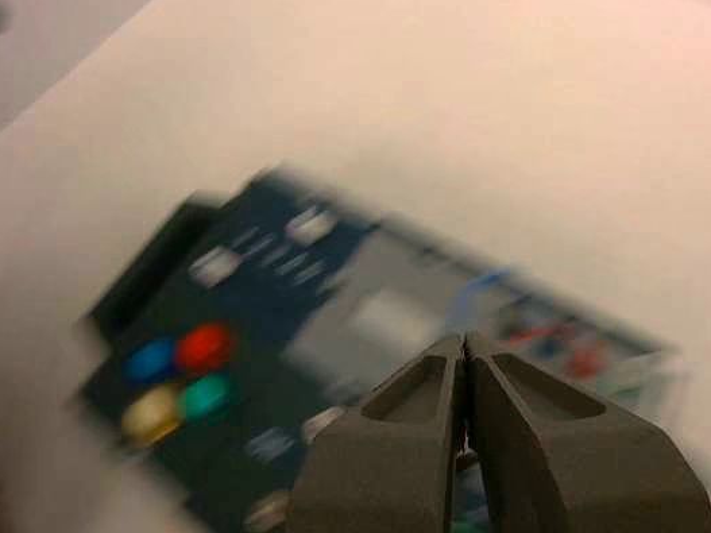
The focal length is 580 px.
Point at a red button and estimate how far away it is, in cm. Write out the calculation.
Pixel: (205, 344)
Opposite edges: (177, 349), (231, 349)
Apparent size = 231 - 177 = 54 px
Physical size ≈ 3.5 cm
Depth = focal length * physical size / apparent size = 580 * 3.5 / 54 = 37.6 cm
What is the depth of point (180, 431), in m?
0.337
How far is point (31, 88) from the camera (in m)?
0.646
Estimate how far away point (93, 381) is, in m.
0.362
